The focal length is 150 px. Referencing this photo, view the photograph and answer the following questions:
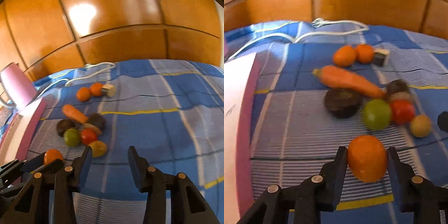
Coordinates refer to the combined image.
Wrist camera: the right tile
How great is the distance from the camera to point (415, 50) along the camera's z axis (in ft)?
1.007

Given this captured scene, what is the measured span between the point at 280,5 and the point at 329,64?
0.309 metres

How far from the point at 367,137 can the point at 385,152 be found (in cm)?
1.9

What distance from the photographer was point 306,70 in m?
0.243

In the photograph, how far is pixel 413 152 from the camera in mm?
135

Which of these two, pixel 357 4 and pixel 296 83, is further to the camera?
pixel 357 4

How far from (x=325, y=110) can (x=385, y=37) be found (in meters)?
0.295

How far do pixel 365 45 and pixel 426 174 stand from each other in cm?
22.7

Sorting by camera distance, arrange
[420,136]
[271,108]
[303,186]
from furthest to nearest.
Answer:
[271,108], [420,136], [303,186]

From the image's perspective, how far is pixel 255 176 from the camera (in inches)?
4.77

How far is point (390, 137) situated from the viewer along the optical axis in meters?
0.151

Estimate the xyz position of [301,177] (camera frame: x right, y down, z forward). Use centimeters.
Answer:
(-3.4, 5.8, 12.4)

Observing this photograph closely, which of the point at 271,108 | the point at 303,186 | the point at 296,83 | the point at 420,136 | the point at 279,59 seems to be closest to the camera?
the point at 303,186

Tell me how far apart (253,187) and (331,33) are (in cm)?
29.2

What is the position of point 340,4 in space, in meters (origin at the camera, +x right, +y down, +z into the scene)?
(-0.003, -0.327, 0.370)

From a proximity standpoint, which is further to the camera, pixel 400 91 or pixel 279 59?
pixel 279 59

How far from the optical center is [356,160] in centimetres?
10.6

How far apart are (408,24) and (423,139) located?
0.465 meters

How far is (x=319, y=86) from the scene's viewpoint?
0.702 feet

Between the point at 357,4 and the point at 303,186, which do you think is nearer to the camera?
the point at 303,186

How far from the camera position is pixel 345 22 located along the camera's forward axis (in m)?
0.371

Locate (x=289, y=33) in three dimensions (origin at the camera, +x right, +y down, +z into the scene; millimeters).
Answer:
(-143, -219, 372)

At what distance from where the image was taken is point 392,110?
0.156 meters
